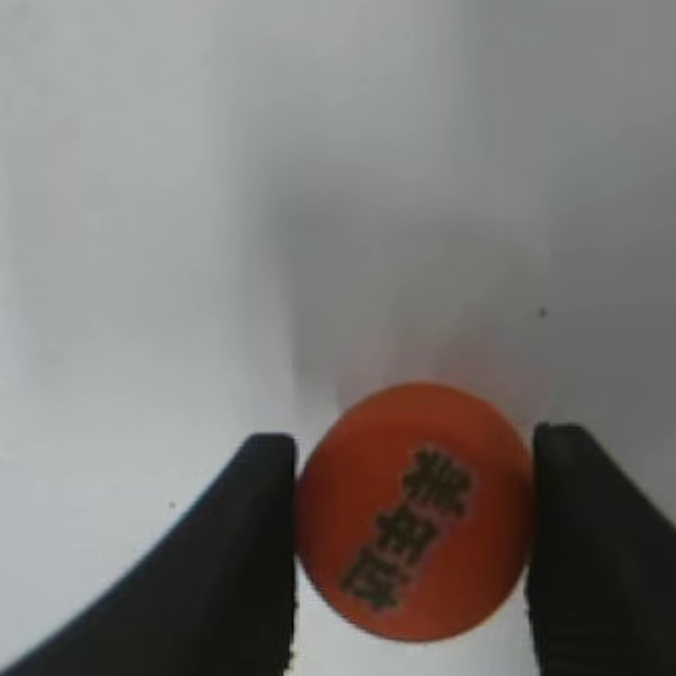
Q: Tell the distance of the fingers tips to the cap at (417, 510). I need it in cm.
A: Close to 0.9cm.
